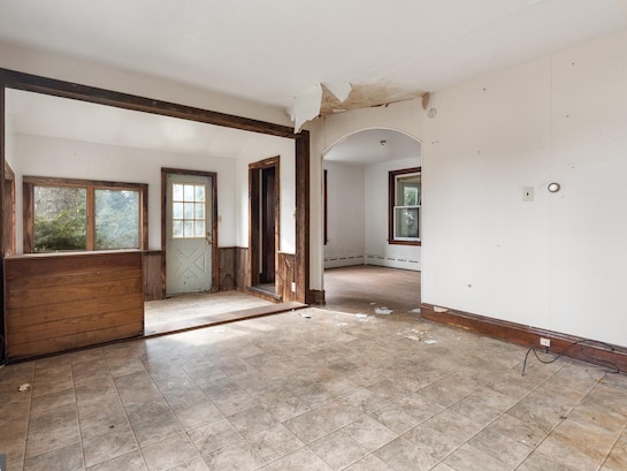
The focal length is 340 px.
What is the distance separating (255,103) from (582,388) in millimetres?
4193

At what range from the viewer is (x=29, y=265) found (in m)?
2.74

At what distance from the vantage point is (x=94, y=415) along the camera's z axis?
2002 mm

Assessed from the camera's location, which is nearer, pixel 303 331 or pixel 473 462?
pixel 473 462

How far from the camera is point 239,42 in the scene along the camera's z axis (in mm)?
2834

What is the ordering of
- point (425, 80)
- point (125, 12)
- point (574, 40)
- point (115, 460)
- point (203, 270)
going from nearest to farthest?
point (115, 460)
point (125, 12)
point (574, 40)
point (425, 80)
point (203, 270)

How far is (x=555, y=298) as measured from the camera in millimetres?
3184

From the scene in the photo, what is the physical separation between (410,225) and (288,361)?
6.49m

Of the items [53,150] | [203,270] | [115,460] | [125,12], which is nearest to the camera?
[115,460]

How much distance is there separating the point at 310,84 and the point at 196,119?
1.34 m

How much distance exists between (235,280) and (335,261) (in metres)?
3.43

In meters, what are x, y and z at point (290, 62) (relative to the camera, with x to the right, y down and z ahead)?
(-0.23, -1.66, 3.24)

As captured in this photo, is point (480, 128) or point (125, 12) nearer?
point (125, 12)

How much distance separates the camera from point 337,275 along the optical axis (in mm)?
7723

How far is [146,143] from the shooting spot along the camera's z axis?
515 cm

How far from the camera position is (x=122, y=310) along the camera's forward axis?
10.7 ft

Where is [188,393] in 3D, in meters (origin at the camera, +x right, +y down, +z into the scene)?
(-0.87, 1.09, 2.31)

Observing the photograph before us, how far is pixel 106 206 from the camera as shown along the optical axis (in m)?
5.00

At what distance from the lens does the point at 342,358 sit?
2.96 m

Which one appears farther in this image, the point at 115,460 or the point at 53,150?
the point at 53,150

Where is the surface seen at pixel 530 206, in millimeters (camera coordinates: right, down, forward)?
(2038, -272, 3320)

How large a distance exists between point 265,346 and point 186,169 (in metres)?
3.65

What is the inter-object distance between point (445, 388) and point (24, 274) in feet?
11.3
